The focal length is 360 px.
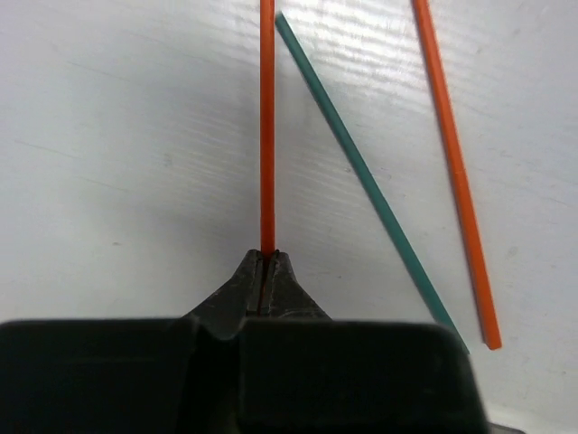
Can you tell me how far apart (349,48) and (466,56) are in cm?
4.6

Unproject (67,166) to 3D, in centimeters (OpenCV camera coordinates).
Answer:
(-9.8, -2.4, 16.0)

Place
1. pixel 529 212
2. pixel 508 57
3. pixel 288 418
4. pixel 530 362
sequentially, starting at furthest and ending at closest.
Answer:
pixel 530 362, pixel 529 212, pixel 508 57, pixel 288 418

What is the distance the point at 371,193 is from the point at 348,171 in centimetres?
1.5

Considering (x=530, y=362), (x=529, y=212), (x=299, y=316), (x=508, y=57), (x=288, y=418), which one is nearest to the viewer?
(x=288, y=418)

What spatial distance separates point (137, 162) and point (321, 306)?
11.4 cm

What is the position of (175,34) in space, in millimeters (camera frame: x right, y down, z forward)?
(-42, -73, 138)

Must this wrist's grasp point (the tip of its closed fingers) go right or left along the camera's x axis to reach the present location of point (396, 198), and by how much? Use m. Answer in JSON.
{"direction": "right", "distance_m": 0.057}

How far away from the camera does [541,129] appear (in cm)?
14.8

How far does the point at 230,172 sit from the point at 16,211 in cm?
10.7

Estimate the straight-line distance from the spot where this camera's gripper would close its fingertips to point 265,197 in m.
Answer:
0.028

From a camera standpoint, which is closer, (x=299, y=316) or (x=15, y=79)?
(x=299, y=316)

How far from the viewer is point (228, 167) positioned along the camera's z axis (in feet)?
0.518

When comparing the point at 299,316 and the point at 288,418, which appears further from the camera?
the point at 299,316

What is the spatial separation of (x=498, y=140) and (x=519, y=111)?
0.013 m

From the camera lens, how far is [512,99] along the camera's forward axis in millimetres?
144

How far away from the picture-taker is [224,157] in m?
0.156

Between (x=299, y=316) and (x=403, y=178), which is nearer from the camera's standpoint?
(x=299, y=316)

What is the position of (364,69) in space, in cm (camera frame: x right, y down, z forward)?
(3.3, -6.0, 14.1)

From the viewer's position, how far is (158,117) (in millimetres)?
150

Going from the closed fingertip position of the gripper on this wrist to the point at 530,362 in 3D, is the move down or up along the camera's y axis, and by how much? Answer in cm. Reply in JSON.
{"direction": "down", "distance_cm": 6.2}

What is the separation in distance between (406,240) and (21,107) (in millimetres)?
182

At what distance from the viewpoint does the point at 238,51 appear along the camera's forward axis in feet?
0.458

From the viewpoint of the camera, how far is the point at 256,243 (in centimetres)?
17.2

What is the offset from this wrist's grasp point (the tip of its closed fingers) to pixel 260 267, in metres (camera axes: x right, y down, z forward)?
(-0.002, -0.001, -0.028)

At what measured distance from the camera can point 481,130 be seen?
0.149m

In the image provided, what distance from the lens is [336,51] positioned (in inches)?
5.46
